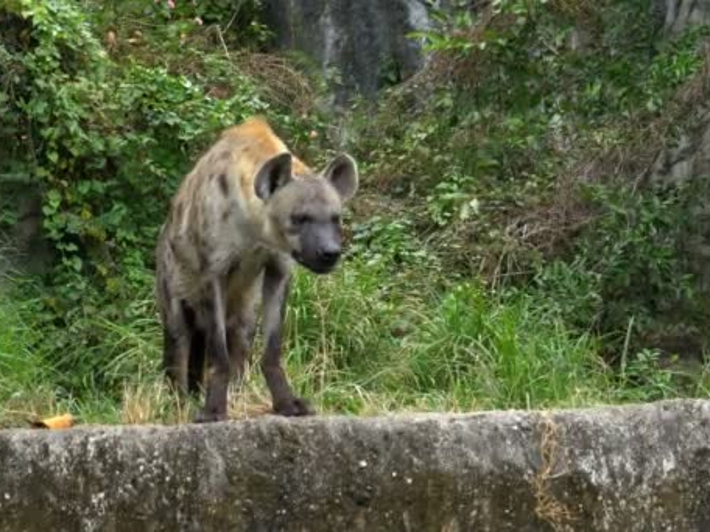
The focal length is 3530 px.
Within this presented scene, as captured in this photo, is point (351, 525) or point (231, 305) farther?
point (231, 305)

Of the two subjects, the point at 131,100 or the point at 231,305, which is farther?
the point at 131,100

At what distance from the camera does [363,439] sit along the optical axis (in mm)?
10118

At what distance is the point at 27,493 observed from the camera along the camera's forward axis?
31.8 ft

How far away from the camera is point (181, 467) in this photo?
9.83 m

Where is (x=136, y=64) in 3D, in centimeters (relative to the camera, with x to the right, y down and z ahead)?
(-111, -102, 1791)

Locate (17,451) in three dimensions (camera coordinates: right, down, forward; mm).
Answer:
(-927, 512, 9704)

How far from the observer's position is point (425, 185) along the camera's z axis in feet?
61.8

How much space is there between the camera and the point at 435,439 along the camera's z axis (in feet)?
33.6

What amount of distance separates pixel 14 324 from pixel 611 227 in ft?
9.65

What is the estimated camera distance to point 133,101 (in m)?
16.9

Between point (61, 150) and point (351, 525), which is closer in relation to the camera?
point (351, 525)

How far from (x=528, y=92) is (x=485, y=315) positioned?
242 centimetres

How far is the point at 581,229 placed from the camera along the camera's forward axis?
1721 centimetres

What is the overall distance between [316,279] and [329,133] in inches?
183

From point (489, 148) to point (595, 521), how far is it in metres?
7.96

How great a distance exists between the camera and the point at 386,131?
20.3 m

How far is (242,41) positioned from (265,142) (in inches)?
407

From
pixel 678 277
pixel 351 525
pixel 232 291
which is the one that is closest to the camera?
pixel 351 525

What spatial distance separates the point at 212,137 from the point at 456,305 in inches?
90.7

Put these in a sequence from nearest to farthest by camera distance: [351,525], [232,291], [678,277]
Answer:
[351,525]
[232,291]
[678,277]

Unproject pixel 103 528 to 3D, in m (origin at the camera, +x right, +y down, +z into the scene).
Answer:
(-0.69, 0.72, 9.73)

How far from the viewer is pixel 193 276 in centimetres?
1197
